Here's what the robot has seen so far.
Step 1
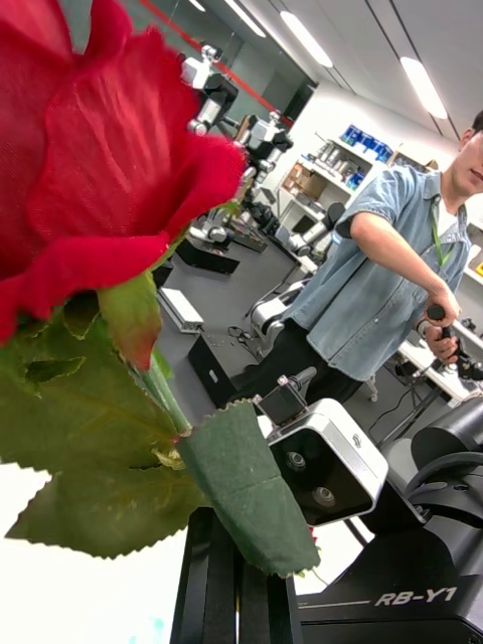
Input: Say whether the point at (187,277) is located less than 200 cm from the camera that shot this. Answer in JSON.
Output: {"value": false}
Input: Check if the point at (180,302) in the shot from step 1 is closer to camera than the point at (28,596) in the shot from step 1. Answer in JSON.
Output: {"value": false}
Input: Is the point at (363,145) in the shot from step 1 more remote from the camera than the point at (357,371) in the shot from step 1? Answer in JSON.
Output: {"value": true}
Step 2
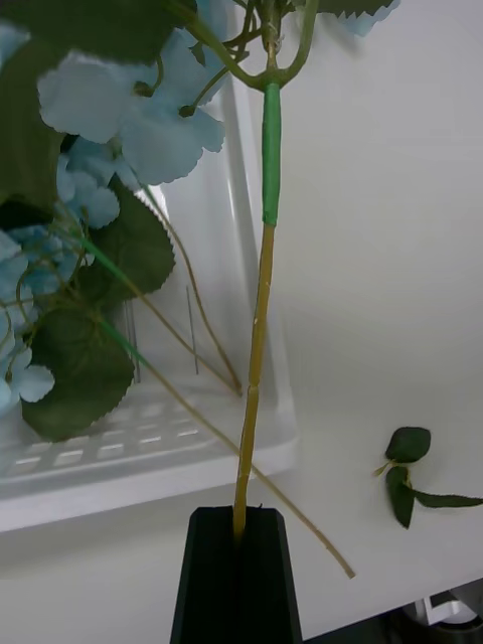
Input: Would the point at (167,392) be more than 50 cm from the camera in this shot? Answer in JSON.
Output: {"value": false}
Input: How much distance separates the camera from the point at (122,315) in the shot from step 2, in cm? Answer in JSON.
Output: {"value_cm": 32}
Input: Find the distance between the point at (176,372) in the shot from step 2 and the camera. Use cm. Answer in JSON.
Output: {"value_cm": 32}
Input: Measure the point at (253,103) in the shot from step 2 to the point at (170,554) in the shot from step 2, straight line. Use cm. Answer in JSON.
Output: {"value_cm": 41}
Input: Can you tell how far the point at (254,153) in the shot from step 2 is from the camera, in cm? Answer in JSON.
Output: {"value_cm": 34}
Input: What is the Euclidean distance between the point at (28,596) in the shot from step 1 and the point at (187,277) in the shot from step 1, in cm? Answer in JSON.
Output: {"value_cm": 308}
